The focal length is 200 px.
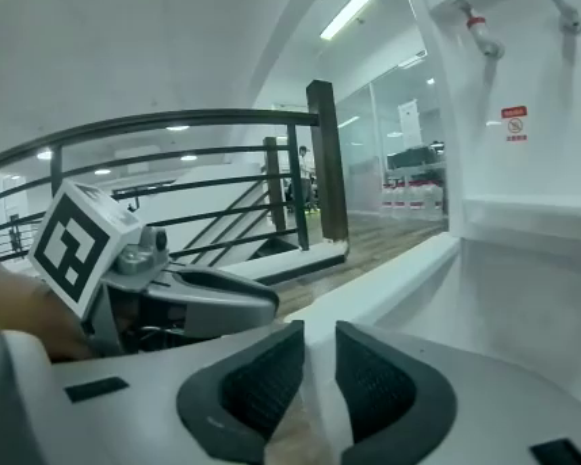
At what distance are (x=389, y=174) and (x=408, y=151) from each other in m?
0.496

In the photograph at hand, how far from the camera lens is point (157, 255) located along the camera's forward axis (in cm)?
17.1

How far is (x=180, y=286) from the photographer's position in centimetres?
15.0

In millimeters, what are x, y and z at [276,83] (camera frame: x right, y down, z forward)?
(-314, -2777, 3317)

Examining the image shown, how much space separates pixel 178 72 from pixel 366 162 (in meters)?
3.817

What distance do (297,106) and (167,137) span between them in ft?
10.405

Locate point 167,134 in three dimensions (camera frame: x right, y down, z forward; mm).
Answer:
(-3016, -2296, 4330)

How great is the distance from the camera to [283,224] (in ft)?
9.040

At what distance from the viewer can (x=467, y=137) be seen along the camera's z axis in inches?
7.73

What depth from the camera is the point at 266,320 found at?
0.551 ft

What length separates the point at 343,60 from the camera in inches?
118.88

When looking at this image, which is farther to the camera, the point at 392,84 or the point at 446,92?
the point at 392,84

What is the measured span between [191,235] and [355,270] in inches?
79.78

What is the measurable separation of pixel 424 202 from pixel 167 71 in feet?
15.362

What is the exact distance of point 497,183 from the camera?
0.179 metres

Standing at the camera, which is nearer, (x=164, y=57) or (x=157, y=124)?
(x=157, y=124)

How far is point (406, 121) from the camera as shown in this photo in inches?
94.47

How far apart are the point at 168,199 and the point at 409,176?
3.263 meters

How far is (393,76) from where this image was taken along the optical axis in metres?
2.386

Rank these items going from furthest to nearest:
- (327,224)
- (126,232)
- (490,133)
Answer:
(327,224) → (490,133) → (126,232)

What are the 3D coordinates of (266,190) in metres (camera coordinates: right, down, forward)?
(-0.323, -0.545, 2.638)

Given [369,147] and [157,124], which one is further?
[369,147]

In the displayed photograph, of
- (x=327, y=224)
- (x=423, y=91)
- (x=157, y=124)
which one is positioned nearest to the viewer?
(x=157, y=124)
